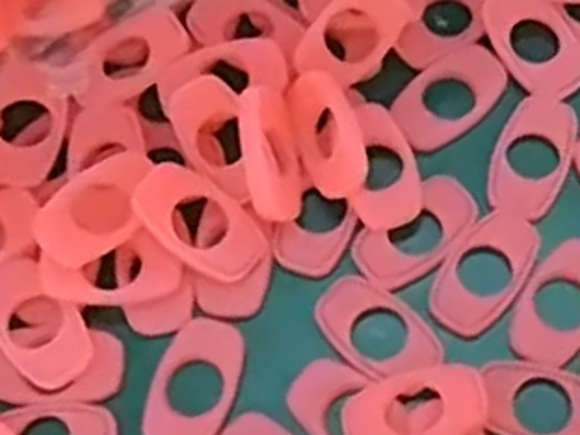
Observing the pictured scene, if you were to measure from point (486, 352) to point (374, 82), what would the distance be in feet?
0.254

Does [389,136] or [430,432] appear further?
[389,136]

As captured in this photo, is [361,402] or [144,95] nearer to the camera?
[361,402]

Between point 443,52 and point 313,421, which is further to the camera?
point 443,52

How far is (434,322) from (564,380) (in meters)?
0.033

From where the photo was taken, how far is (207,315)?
0.861ft

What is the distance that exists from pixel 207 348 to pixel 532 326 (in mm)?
77

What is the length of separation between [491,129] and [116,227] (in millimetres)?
96

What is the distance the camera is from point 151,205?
0.260 m

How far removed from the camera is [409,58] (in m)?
0.281

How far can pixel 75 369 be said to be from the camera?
26.0 cm

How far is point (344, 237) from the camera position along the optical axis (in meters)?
0.264

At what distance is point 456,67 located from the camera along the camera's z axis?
0.915 feet

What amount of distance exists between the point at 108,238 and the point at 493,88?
102 millimetres

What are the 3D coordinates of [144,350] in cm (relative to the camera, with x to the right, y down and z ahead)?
(-3.4, 3.2, 26.5)

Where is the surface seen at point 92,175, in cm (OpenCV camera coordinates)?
(-4.7, -1.0, 26.7)

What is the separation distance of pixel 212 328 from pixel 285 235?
0.028m

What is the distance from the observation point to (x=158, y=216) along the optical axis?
10.25 inches

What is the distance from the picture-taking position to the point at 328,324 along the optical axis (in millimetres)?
257

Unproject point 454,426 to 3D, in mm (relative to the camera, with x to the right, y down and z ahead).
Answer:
(36, 46, 238)

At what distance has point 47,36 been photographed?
0.949 feet
